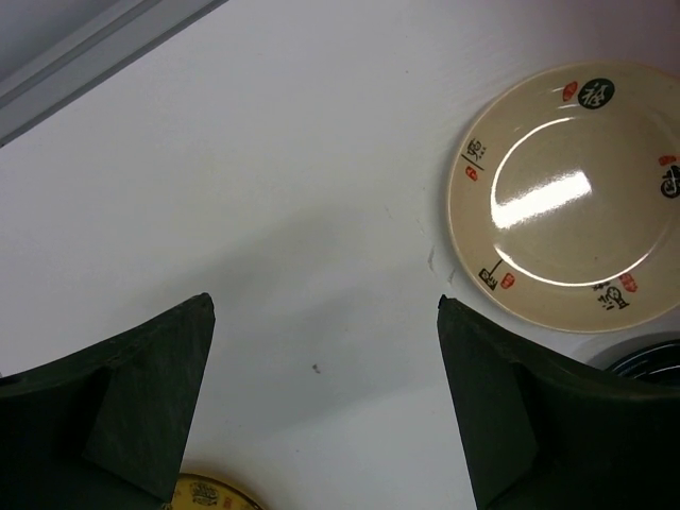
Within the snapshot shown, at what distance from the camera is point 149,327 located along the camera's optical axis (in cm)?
11.1

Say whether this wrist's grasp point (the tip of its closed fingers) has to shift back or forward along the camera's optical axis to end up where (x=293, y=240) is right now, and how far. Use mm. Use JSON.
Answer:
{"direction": "forward", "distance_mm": 131}

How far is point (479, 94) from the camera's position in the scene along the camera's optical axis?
0.825 feet

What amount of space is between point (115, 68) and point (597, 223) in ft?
1.128

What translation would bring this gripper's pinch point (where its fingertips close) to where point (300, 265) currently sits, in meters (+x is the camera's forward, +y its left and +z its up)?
(0.131, 0.023, 0.012)

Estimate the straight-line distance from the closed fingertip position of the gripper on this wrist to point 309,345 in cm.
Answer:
14.1

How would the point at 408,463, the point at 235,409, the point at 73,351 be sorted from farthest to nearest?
the point at 73,351, the point at 235,409, the point at 408,463

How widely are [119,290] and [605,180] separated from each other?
333 mm

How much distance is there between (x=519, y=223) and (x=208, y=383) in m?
0.236

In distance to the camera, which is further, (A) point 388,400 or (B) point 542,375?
(A) point 388,400

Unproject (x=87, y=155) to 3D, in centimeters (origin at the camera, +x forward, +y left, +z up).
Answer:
(30.6, 19.0, 7.4)

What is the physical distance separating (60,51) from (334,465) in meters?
0.371

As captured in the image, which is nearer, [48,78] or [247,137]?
[247,137]

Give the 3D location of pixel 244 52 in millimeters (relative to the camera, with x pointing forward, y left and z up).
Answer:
(278, 67, 136)

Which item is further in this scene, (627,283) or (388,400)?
(388,400)

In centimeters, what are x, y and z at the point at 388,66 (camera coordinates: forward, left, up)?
(26.1, -2.8, 11.9)

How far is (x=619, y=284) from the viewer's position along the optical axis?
23.9 cm

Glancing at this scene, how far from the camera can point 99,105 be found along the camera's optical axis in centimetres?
30.1

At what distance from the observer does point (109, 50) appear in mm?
307

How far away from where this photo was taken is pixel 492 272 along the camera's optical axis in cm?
24.8

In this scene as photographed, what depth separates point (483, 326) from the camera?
0.110 metres

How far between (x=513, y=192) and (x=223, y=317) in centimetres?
20.8

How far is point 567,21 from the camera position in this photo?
0.240 metres

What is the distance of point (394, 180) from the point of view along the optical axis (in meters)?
0.265

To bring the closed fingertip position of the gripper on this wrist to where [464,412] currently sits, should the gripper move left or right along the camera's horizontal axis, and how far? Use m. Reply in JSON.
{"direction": "right", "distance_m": 0.041}

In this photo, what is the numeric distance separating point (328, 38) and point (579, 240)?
0.199m

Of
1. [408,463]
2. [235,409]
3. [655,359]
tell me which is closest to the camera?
[655,359]
